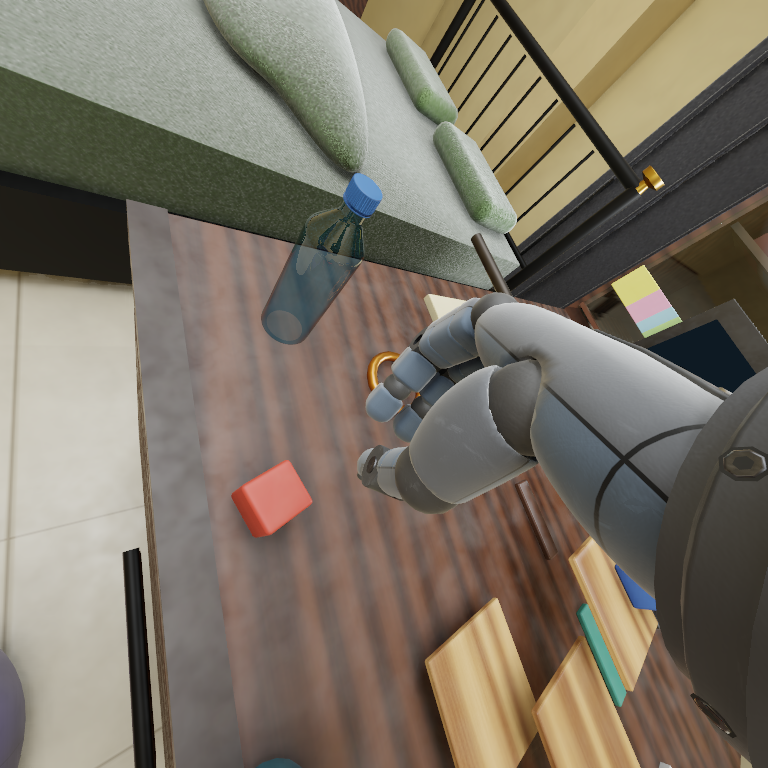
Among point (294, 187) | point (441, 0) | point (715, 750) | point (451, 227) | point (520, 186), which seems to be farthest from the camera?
point (441, 0)

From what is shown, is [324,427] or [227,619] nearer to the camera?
[227,619]

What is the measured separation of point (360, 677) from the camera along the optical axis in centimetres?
30.3

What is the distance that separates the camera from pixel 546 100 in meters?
2.254

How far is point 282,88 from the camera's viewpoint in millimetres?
962

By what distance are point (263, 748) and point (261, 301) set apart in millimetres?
444

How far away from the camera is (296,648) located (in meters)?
0.283

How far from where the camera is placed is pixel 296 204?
3.154ft

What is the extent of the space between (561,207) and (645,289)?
6.654ft

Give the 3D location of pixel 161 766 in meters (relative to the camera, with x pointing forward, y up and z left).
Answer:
(0.685, -0.851, 0.495)

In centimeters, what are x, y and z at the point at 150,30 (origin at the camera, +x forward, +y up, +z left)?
(80.0, 91.8, 60.7)

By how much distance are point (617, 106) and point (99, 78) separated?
9.847ft

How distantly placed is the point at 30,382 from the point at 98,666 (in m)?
0.719

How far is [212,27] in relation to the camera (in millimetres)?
968

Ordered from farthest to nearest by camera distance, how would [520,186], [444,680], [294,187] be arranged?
[520,186] > [294,187] > [444,680]

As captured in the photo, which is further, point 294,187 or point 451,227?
point 451,227

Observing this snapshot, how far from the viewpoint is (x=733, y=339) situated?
75.8cm

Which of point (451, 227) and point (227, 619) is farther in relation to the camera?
point (451, 227)

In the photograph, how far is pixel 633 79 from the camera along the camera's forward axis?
6.849 feet

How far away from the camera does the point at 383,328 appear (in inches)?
21.27

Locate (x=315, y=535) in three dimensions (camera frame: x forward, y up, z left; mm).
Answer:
(334, -164, 74)

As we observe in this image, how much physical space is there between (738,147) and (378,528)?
8.834ft

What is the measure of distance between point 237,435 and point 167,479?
7.2cm
